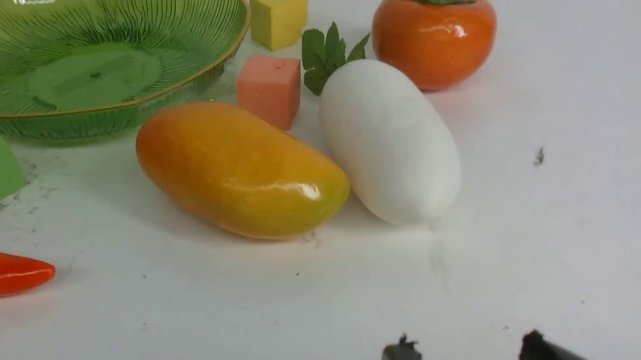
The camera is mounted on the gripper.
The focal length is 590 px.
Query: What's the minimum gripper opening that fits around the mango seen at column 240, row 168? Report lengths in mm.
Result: 60 mm
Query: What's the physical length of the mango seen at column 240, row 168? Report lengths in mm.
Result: 112 mm
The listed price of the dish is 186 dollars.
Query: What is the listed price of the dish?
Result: The listed price of the dish is 186 dollars.
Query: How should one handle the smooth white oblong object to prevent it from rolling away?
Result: Grip it gently around its middle.
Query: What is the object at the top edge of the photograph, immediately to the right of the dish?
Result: A yellow block.
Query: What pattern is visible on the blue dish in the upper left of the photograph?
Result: The dish is green, with radiating lines.
